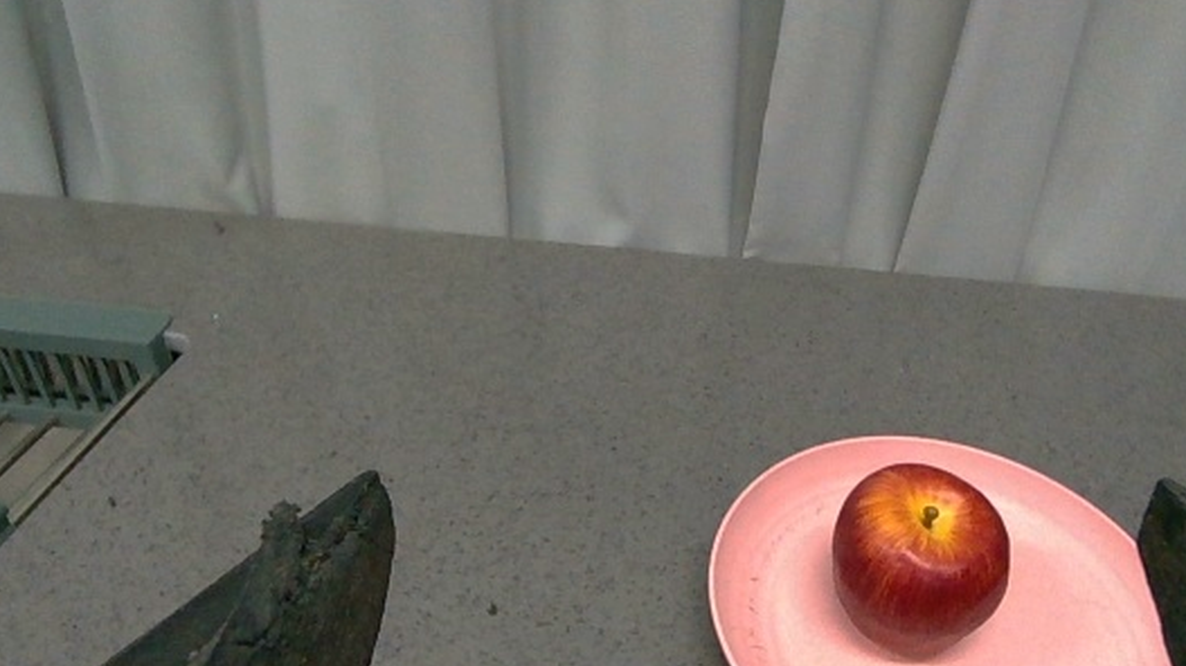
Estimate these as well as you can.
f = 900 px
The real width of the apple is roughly 0.076 meters.
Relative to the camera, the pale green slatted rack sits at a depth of 0.635 meters.
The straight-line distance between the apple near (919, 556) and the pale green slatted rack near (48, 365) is 0.611 meters.
